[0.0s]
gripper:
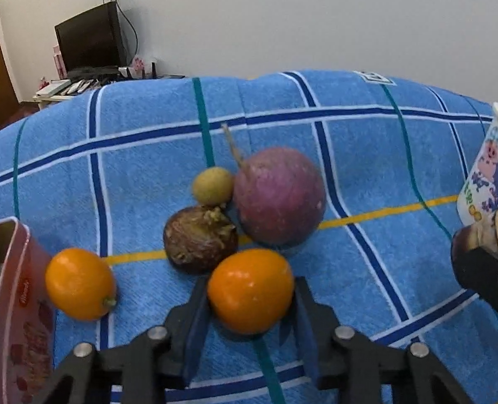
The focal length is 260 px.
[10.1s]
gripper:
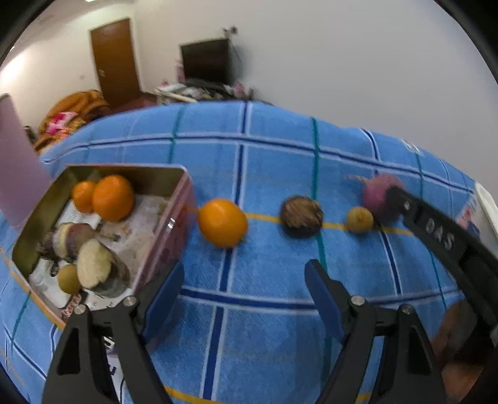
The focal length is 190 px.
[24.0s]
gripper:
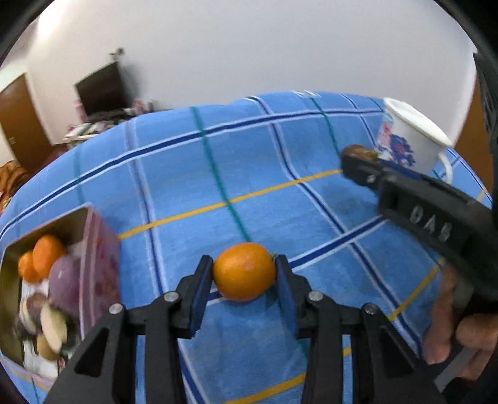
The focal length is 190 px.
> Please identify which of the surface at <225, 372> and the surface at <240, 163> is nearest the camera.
the surface at <225, 372>
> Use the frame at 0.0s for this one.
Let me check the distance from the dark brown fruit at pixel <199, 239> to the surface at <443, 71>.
111.5 centimeters
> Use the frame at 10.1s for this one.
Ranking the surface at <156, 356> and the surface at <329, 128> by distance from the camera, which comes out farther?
the surface at <329, 128>
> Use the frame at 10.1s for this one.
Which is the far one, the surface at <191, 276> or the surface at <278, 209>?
the surface at <278, 209>
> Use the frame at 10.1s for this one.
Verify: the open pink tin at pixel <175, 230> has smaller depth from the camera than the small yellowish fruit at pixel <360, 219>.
yes
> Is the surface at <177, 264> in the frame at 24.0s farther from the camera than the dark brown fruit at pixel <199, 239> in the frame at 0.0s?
yes
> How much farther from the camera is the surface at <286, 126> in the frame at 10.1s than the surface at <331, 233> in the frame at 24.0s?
2.6 centimeters
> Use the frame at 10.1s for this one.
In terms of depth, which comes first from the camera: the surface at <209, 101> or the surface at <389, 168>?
the surface at <389, 168>
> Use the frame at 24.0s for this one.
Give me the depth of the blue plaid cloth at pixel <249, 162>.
18.9 centimeters
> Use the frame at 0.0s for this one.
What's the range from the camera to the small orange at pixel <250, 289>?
9.3 centimeters
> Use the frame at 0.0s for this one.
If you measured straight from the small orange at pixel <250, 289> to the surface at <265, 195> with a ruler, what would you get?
4.3 centimeters
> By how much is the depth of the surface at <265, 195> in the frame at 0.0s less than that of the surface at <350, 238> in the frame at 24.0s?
3.7 centimeters
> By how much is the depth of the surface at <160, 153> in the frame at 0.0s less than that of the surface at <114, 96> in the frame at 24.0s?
90.6 centimeters
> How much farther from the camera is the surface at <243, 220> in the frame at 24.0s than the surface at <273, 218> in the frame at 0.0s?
5.2 centimeters
